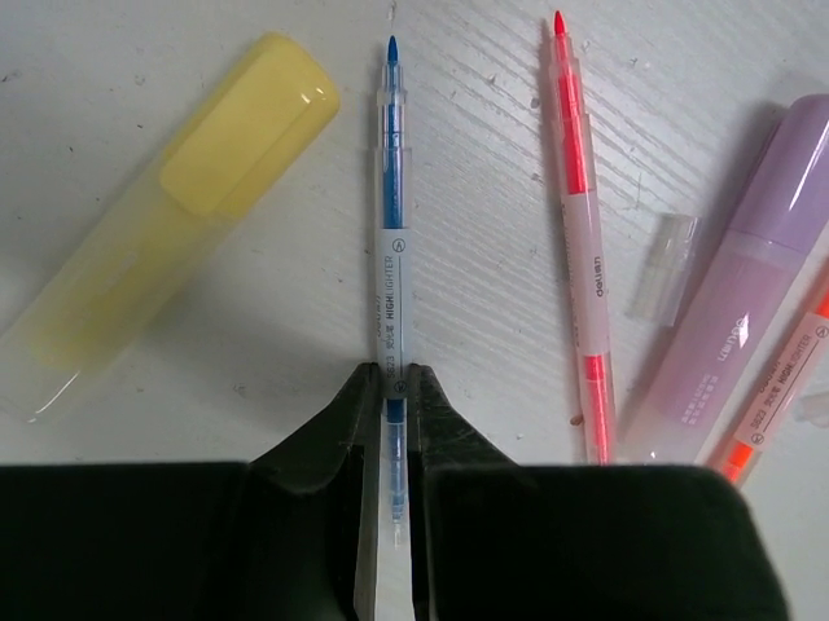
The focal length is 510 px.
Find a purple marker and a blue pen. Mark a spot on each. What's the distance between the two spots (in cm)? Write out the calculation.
Purple marker: at (781, 216), depth: about 14.1 cm
Blue pen: at (393, 154), depth: about 13.1 cm
Difference in the image plane: about 10.9 cm
Depth difference = 14.1 - 13.1 = 1.0 cm
Straight-line distance = sqrt(difference in the image plane^2 + depth difference^2) = sqrt(10.9^2 + 1.0^2) = 10.9 cm
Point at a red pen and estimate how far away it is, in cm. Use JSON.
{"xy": [571, 123], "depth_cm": 13.4}
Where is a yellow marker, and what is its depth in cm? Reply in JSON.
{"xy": [275, 102], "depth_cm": 11.4}
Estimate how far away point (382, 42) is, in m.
0.127
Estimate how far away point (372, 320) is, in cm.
14.7
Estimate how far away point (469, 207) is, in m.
0.141
